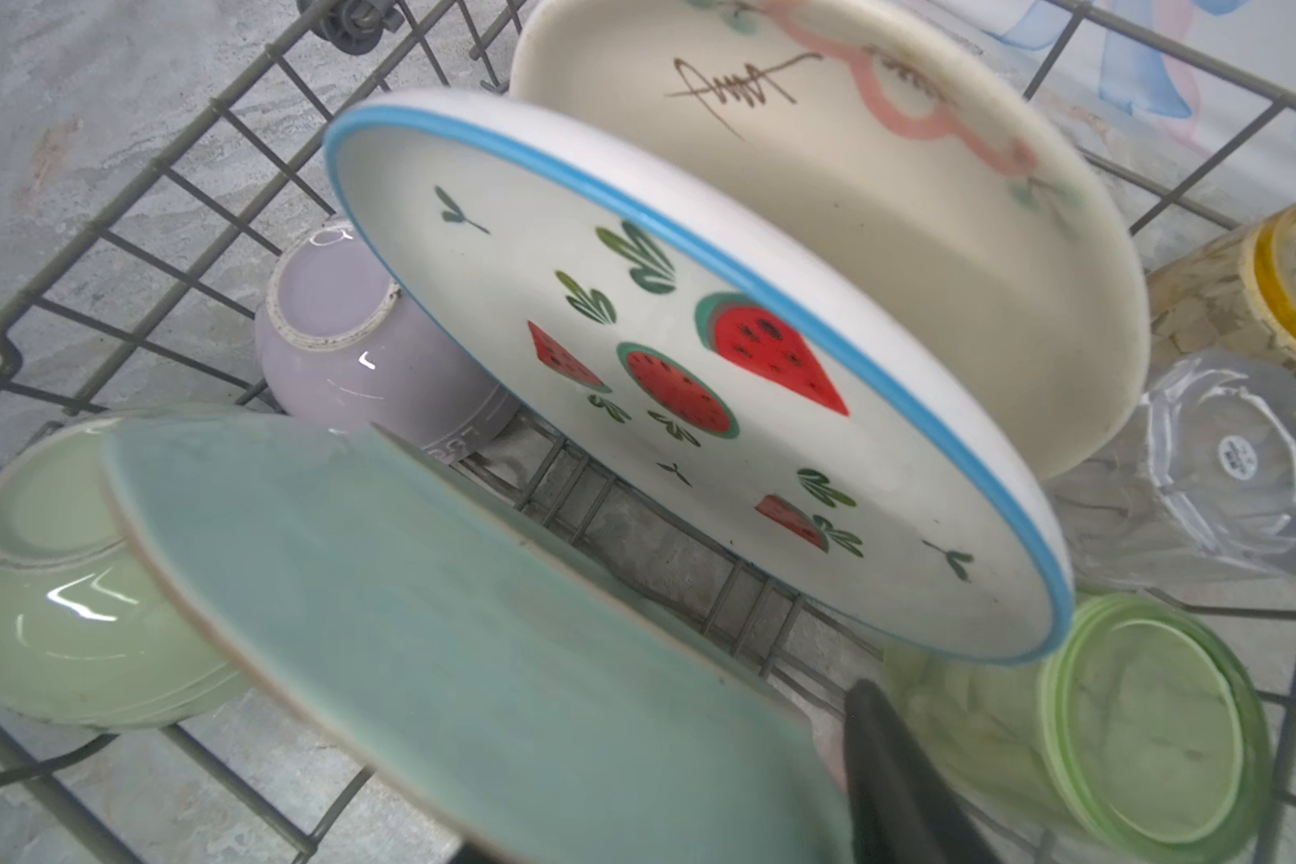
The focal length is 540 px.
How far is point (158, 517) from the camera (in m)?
0.06
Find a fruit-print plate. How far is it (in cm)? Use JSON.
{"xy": [677, 334], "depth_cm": 11.2}
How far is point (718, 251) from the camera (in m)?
0.07
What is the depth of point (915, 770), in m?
0.07
